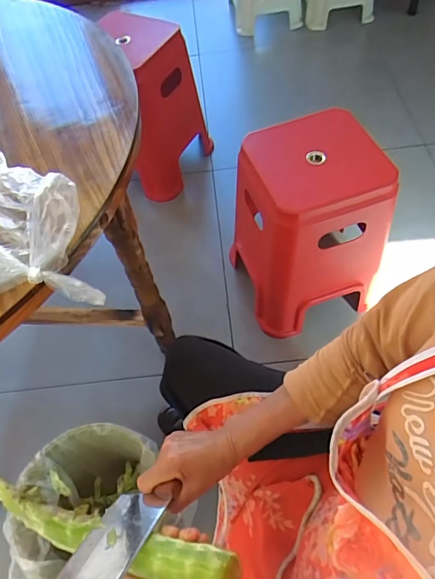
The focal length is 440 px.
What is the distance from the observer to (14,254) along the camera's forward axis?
0.528 meters

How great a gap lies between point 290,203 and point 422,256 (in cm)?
70.0

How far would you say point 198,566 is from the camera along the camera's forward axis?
0.374m

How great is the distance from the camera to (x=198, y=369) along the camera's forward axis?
74.0cm

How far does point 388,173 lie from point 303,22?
141.1 cm

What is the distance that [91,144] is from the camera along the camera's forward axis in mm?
698

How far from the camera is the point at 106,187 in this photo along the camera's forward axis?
635 mm

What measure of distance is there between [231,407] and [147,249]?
101.0 centimetres

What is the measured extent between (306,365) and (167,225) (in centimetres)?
115.9

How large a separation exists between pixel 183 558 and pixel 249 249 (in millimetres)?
878

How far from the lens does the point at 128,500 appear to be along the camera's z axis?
48.9 centimetres

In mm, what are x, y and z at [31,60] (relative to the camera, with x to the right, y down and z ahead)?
(-348, -429, 821)

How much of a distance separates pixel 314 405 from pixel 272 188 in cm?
56.6

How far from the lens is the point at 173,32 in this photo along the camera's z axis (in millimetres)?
1282

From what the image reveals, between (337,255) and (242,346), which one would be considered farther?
(242,346)

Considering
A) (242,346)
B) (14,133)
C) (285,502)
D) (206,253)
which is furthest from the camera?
(206,253)

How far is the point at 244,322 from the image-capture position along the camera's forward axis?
1.330 meters

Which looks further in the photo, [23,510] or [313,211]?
[313,211]

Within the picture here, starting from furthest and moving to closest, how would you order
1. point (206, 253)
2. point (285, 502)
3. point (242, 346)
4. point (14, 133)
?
point (206, 253)
point (242, 346)
point (14, 133)
point (285, 502)

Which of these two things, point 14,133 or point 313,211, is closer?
point 14,133

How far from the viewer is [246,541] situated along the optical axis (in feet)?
1.812

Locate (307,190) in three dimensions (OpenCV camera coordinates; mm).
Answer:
(192, -210, 935)

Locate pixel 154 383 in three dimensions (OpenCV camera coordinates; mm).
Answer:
(-183, 272, 1276)
